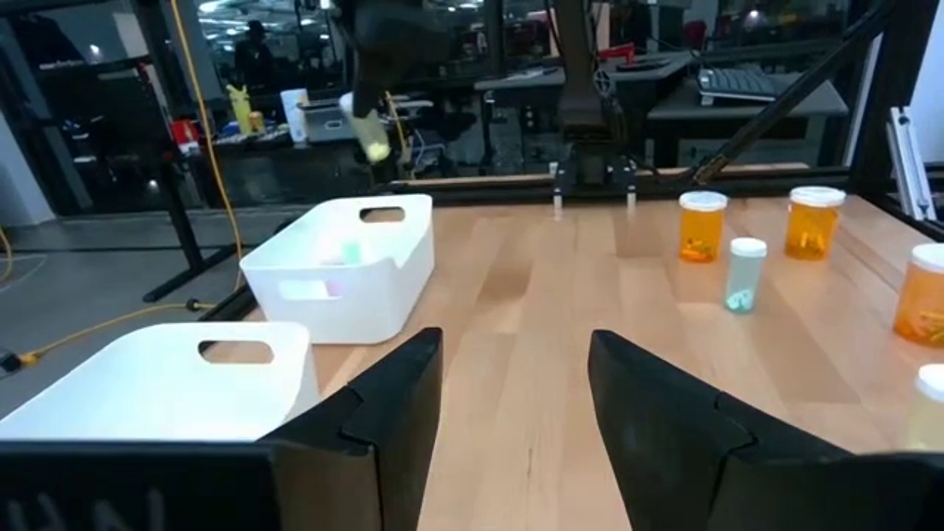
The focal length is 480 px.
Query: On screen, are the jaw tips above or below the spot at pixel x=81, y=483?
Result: In the picture, the jaw tips are above the spot at pixel x=81, y=483.
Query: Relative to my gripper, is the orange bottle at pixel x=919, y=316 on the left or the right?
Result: From what I can see, right.
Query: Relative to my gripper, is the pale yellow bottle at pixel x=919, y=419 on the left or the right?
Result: From what I can see, right.
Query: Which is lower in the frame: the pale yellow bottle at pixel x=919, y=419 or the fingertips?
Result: In the frame, the pale yellow bottle at pixel x=919, y=419 appears lower than the fingertips.
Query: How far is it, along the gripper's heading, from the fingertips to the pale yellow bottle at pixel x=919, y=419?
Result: 0.13 m or so.
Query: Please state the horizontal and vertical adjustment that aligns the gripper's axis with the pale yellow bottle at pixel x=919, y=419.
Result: It's 0.25 m to the right and 0.12 m down.
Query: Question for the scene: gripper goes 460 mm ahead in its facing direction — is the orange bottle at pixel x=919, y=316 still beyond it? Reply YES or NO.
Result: NO.
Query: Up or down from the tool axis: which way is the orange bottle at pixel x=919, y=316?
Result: In the tool frame, the vertical direction toward the orange bottle at pixel x=919, y=316 is down.
